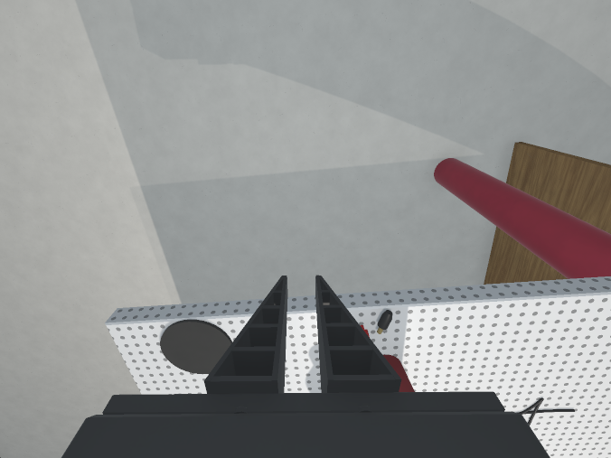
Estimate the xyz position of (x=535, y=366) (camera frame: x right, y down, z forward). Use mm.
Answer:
(283, 170, 369)

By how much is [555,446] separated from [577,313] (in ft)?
0.876

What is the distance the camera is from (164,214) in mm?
1028

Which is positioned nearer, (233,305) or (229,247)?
(233,305)

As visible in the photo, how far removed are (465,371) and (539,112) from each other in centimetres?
87.9

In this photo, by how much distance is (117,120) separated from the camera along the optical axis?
89.1 cm

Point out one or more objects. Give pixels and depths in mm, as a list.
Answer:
- coaster (194, 345): 350 mm
- plug (384, 321): 324 mm

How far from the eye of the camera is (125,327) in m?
0.343

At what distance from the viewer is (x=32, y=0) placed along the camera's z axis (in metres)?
0.761

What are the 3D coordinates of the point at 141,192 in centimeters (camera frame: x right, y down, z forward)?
(-56.5, -12.4, 99.3)

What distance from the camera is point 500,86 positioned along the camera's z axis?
0.857 meters

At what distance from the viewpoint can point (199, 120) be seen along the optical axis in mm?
893

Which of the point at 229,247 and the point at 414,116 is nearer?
the point at 414,116

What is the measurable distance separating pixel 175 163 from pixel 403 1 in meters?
0.791

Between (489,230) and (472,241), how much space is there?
0.216 ft

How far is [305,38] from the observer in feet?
2.635

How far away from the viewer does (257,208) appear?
101.8 cm

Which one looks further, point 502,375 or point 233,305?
point 502,375
